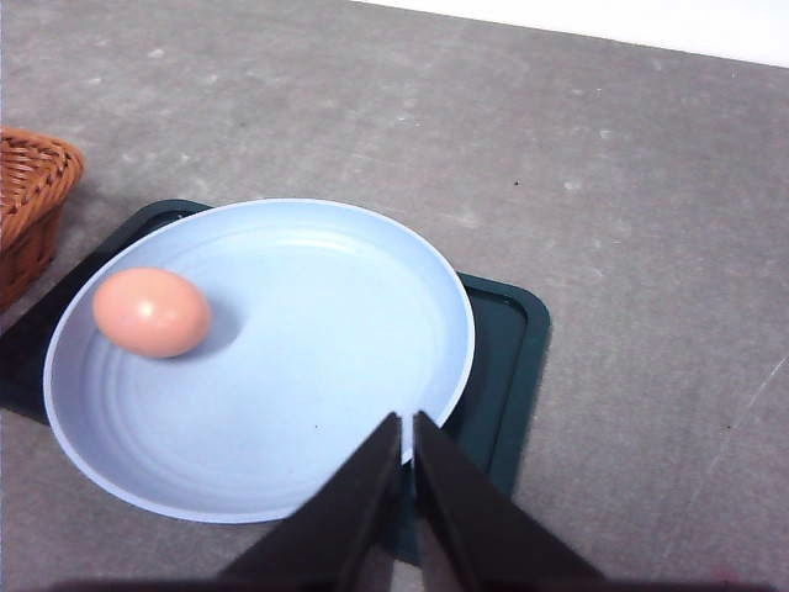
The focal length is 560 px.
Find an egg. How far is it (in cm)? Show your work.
Location: (152, 311)
Opposite edges: (152, 268), (152, 357)
Size in pixels = 357 - 268 = 89 px
Physical size ~ 4.4 cm
Distance from the camera = focal length * physical size / size in pixels = 560 * 4.4 / 89 = 27.7 cm
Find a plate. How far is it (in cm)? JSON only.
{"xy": [343, 323], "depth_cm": 30.3}
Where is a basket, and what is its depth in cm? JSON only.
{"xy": [40, 165], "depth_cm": 32.0}
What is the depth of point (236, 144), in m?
0.436
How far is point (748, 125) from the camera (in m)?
0.476
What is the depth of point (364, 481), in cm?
8.9
